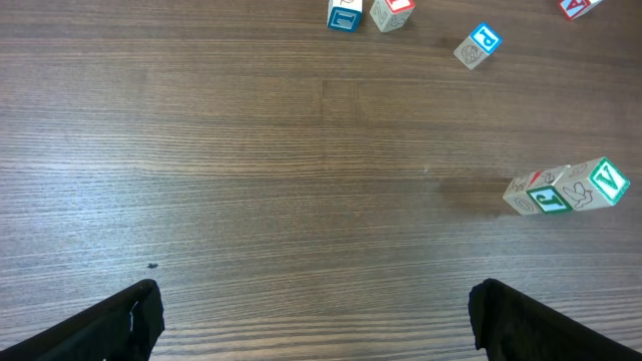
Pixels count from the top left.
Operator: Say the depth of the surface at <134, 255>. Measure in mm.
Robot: 258 millimeters.
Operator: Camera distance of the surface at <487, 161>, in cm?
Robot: 34.1 centimeters.
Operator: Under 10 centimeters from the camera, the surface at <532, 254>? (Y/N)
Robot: N.
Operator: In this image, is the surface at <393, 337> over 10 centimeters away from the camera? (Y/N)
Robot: Y.
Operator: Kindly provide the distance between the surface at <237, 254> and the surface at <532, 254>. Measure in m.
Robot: 0.288 meters.
